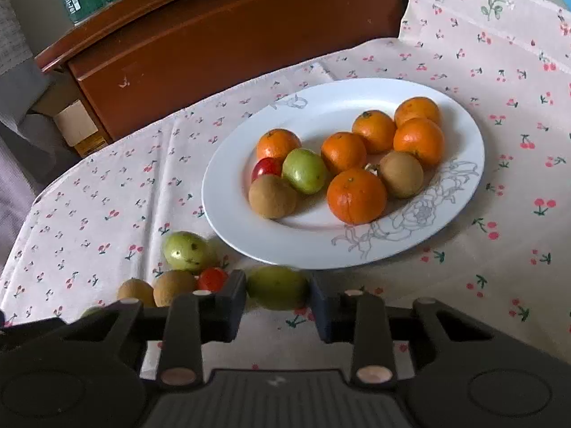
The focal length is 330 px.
Out of the cabinet at (236, 30) and the oranges, which is bigger in real life? Return JSON.
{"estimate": "cabinet"}
hey, quick one: if someone slid the green fruit at (278, 287) over to the cabinet at (236, 30), would it be getting closer to the camera or farther from it? Return JSON.
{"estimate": "farther"}
is the cabinet at (236, 30) closer to the camera than the white plate at (236, 222) or farther? one word please
Return JSON.
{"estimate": "farther"}
Measured against the oranges, does the cabinet at (236, 30) sit left or right in the frame? Return JSON.
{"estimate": "left"}
In the frame, which way do you look from the cabinet at (236, 30) to find the oranges: down or up? Return JSON.
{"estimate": "down"}
From the camera's view, to reach the oranges, which way must the white plate at (236, 222) travel horizontally? Return JSON.
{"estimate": "right"}
Is the cabinet at (236, 30) positioned nearer to the camera than the oranges, or farther away from it? Answer with closer or farther. Return JSON.
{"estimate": "farther"}
For moving the white plate at (236, 222) to the cabinet at (236, 30), state the direction in the image: up or down. Return JSON.
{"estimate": "up"}
